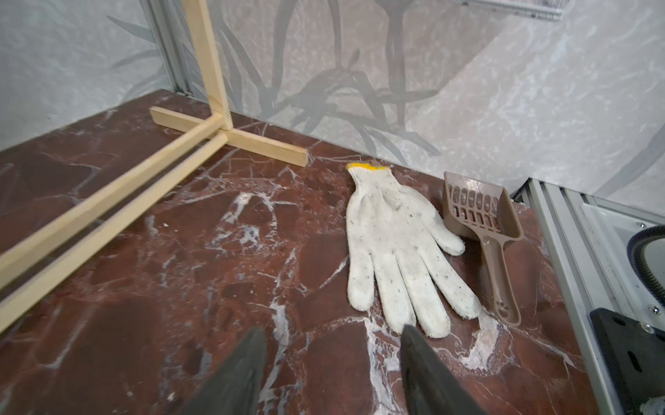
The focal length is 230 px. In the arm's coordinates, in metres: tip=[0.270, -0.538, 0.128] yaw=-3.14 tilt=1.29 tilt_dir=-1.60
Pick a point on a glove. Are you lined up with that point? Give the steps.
Glove: pixel (396, 228)
Spot straight below the gripper: (316, 398)
Gap right in the image ≈ 0.089 m
Gap up in the image ≈ 0.155 m
Image right, in the arm's axes = (cos(yaw), sin(yaw)) = (cos(-3.14), sin(-3.14)) = (-1.000, -0.002)
Image up, in the arm's axes = (-sin(yaw), cos(yaw)) = (0.002, -1.000)
Move = gap right · image right + gap up · image up = 0.089 · (-1.000, -0.002) + 0.155 · (0.002, -1.000) = (-0.089, -0.155) m
Target = tip + move = (0.270, -0.538) + (-0.089, -0.155) = (0.181, -0.693) m
Length of the move = √((-0.089)² + (-0.155)²) = 0.179 m
Lined up (within 0.02 m)? 0.179 ≥ 0.02, so no
